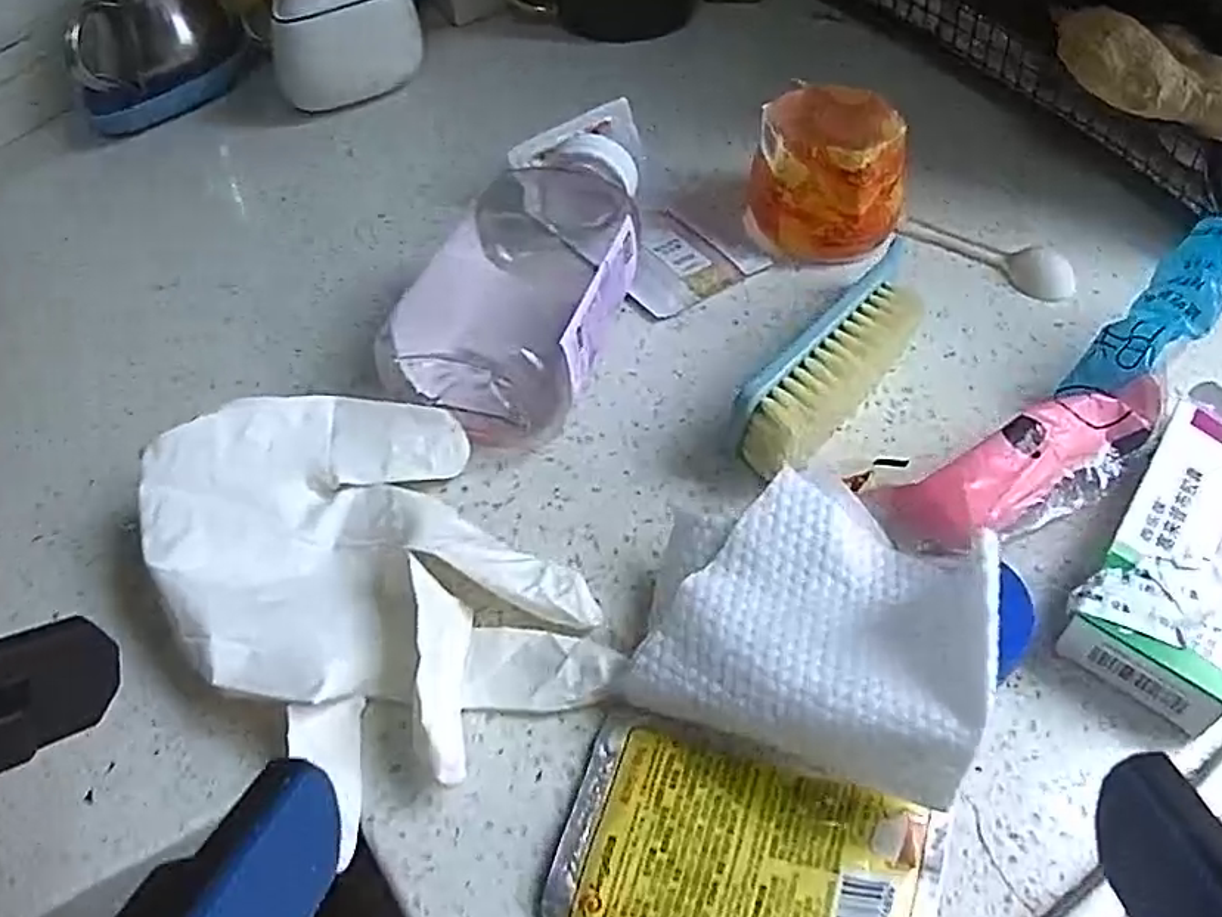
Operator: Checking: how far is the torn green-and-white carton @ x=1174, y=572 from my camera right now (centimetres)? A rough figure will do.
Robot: approx. 26 cm
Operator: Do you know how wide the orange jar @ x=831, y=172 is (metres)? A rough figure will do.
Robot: approx. 0.06 m
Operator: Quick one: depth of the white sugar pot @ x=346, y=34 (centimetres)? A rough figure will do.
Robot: approx. 41 cm
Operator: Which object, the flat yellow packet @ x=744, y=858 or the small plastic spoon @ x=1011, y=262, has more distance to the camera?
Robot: the small plastic spoon
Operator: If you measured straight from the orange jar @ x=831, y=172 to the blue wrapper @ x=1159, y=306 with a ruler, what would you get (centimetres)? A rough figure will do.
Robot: approx. 14 cm
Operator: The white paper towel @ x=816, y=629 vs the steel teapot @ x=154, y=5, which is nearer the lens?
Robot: the white paper towel
